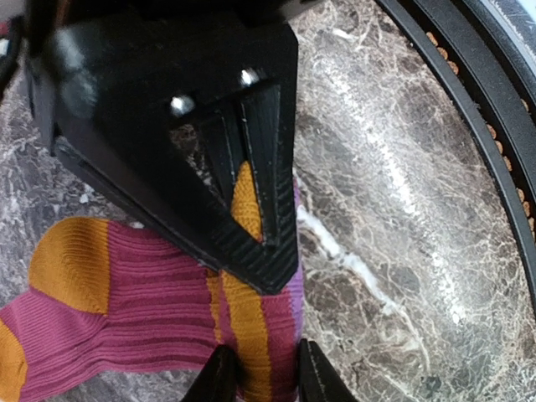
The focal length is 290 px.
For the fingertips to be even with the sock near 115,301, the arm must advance 24 millimetres.
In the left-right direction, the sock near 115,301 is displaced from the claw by 69 millimetres left.
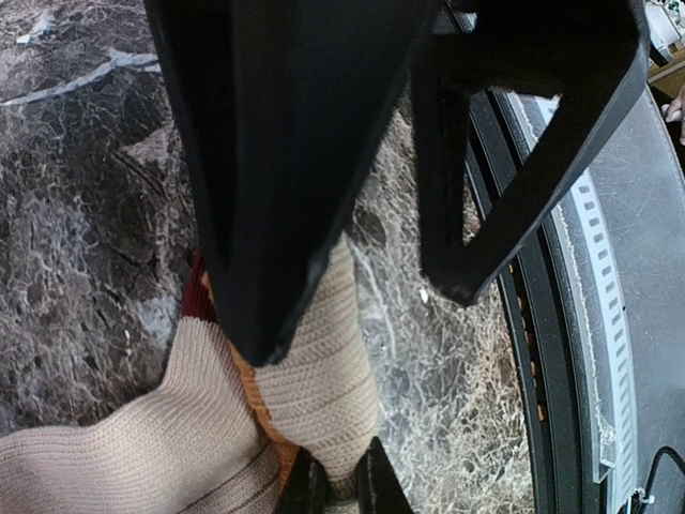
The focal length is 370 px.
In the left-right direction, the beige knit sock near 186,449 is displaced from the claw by 37 millimetres left.
